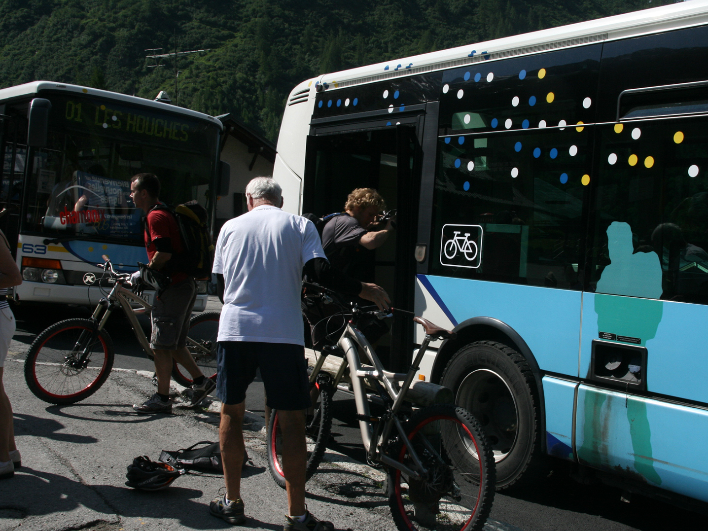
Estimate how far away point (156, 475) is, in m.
3.842
